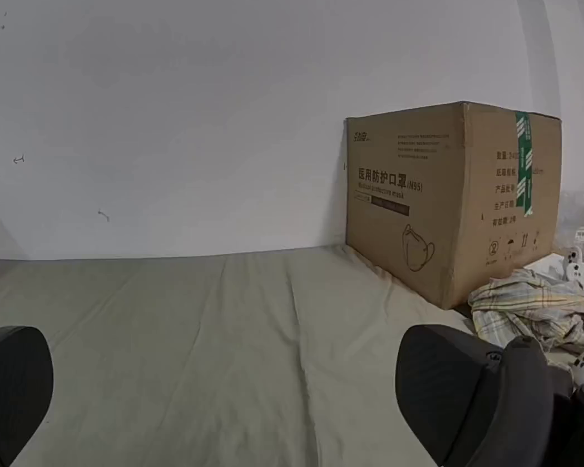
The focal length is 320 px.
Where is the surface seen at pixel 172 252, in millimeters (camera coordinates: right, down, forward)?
(-429, 76, 1095)

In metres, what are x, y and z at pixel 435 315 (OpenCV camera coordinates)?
(0.352, 0.203, 0.719)

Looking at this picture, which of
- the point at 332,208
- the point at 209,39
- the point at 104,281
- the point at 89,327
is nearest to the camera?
the point at 89,327

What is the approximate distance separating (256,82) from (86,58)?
626 millimetres

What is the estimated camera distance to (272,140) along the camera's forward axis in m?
1.105

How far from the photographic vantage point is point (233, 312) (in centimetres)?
73.4

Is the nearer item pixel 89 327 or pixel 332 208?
pixel 89 327

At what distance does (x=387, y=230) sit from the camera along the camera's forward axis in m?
0.996

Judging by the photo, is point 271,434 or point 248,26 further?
point 248,26

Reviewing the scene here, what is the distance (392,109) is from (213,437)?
126.7cm

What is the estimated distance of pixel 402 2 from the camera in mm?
1109

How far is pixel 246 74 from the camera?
1.007 m

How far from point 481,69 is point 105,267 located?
194.3 centimetres

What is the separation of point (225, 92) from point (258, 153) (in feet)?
0.811

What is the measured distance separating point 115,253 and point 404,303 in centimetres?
96.0

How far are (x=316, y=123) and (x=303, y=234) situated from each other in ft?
1.405

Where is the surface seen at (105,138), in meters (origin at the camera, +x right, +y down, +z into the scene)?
(-0.630, -0.317, 0.910)

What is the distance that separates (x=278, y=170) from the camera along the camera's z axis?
114.3 cm

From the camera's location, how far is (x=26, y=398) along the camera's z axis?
0.059m

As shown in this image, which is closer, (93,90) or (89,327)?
(89,327)

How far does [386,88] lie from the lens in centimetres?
119.0

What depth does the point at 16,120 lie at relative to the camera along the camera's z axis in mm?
772

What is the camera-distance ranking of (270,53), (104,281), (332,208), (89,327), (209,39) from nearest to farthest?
(89,327) < (104,281) < (209,39) < (270,53) < (332,208)
